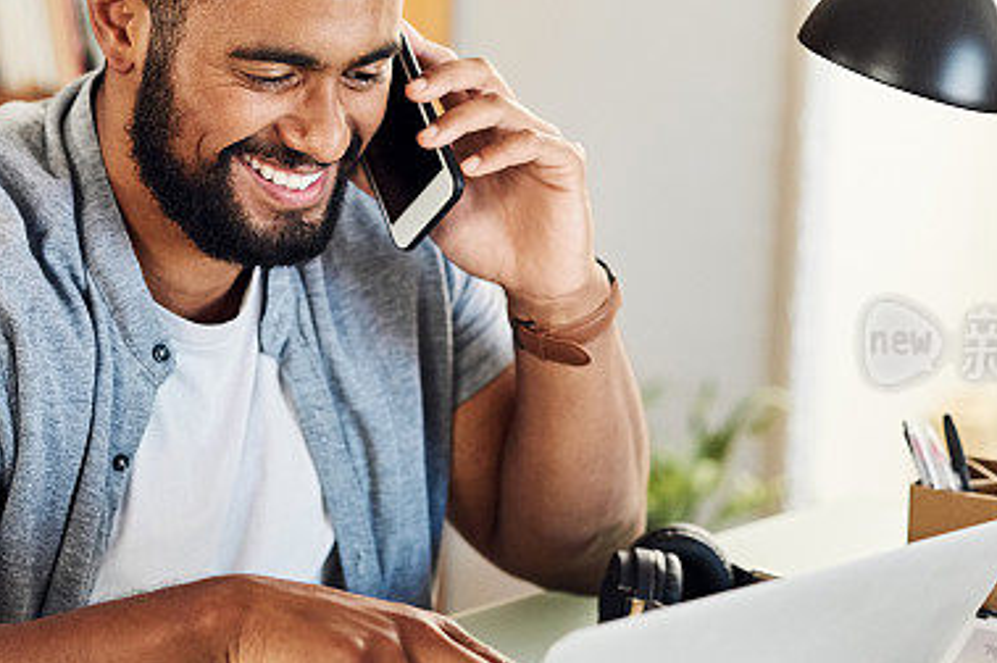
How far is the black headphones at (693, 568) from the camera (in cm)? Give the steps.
Edges: (597, 618), (771, 575)
True size across the line of sight ≈ 11.3 cm
Size in pixels = √((771 − 597)² + (618 − 575)²) = 179 px
Focal length ≈ 2270 px
Depth = focal length × true size ÷ size in pixels = 2270 × 11.3 ÷ 179 = 143.3 cm
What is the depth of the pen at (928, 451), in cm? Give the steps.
Edges: (915, 421), (938, 490)
True size across the line of sight ≈ 4.8 cm
Size in pixels = √((938 − 915)² + (490 − 421)²) = 73 px
Depth = focal length × true size ÷ size in pixels = 2270 × 4.8 ÷ 73 = 149.3 cm
